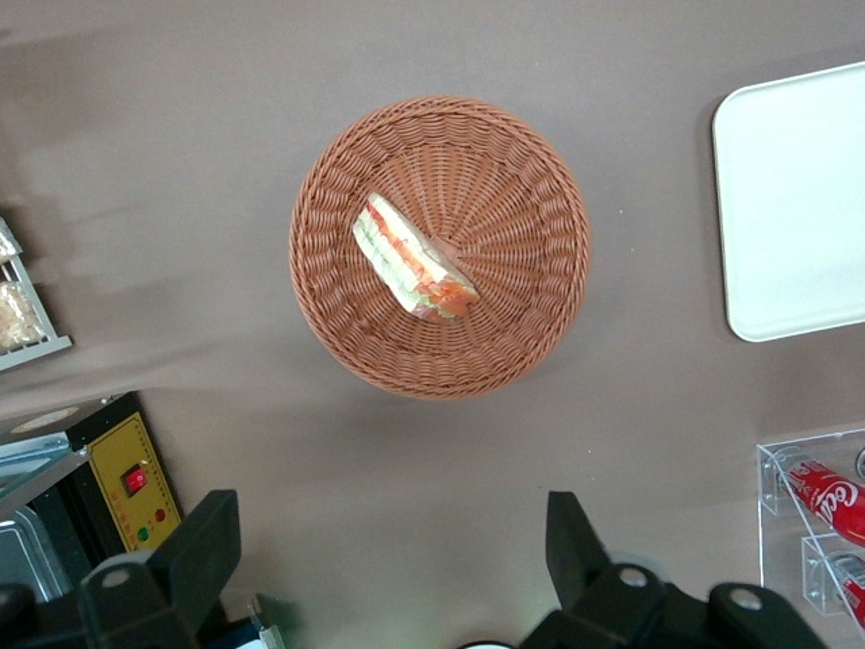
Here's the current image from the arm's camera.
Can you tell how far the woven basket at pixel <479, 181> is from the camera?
About 53.6 cm
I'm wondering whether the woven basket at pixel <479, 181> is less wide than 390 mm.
Yep
